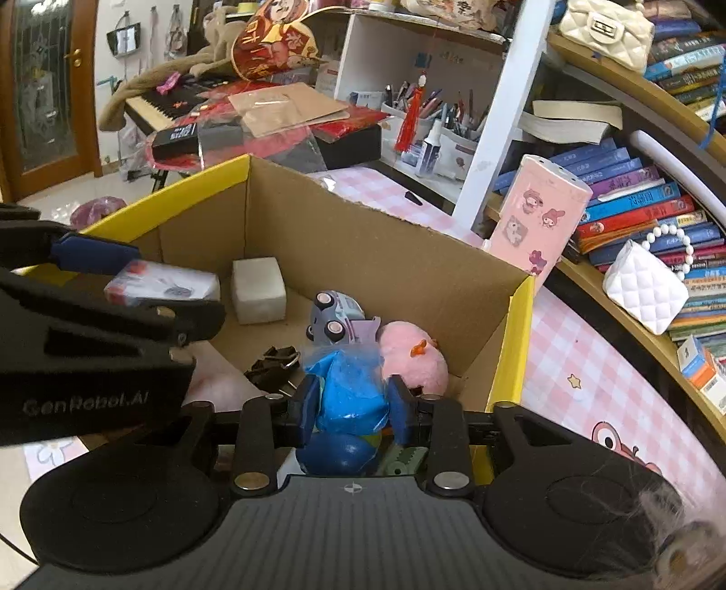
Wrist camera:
* **grip width for the white block at pixel (258,285):** 0.043 metres
* **the toy car depth (from camera):** 0.243 metres
* **more distant of the white block at pixel (258,285) / the pink plush at pixel (412,355):** the white block
* **nearer to lens (the yellow-rimmed cardboard box / the white quilted handbag at pixel (639,281)):** the yellow-rimmed cardboard box
